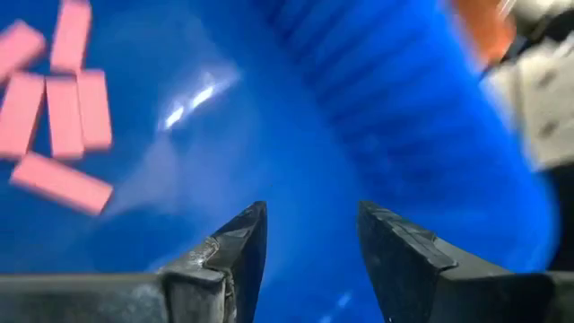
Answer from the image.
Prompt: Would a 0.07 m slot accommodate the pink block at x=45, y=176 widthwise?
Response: Yes.

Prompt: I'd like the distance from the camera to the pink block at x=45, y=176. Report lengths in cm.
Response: Around 25.8 cm.

